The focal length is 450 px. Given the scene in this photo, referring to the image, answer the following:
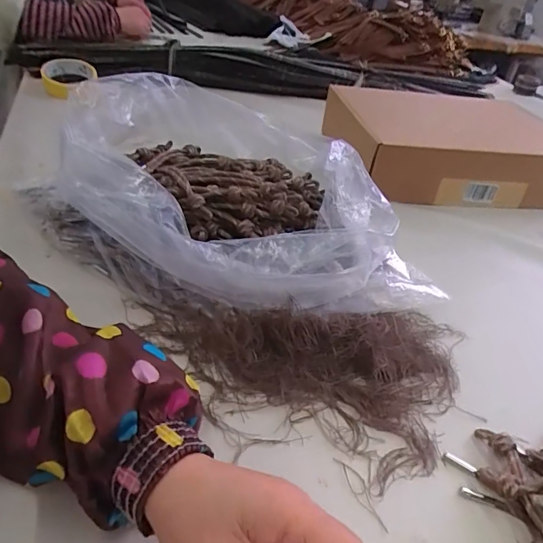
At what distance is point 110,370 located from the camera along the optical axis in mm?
251

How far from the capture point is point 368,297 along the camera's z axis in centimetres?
44.9

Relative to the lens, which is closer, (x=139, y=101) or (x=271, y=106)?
(x=139, y=101)

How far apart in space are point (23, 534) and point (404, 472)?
0.251 m

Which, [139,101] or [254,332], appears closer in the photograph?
[254,332]

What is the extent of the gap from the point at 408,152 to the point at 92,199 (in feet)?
1.424

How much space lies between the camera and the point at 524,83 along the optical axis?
120.4 cm

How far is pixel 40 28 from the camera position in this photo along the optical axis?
1.137 meters

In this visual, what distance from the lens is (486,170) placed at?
65.6 centimetres

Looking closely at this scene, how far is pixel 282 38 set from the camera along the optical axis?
1.368m

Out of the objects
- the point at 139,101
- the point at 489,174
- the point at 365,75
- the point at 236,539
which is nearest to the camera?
the point at 236,539

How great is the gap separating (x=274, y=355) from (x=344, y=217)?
0.514 feet

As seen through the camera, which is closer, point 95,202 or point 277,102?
point 95,202

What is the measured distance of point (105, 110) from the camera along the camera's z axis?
1.608 ft

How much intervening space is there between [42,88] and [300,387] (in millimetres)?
767

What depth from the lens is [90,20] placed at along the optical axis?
116.3 centimetres

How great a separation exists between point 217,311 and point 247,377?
0.077 meters

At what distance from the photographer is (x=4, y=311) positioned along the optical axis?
0.288m

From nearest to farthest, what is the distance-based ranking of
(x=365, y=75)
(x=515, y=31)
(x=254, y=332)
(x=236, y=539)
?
1. (x=236, y=539)
2. (x=254, y=332)
3. (x=365, y=75)
4. (x=515, y=31)

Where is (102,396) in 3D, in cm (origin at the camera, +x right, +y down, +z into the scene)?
(-9.0, 6.7, 24.0)

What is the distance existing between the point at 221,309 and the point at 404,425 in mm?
182

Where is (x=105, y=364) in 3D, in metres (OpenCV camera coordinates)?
(-0.093, 0.052, 0.253)

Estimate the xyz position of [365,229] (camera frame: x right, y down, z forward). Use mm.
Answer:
(82, -36, 394)
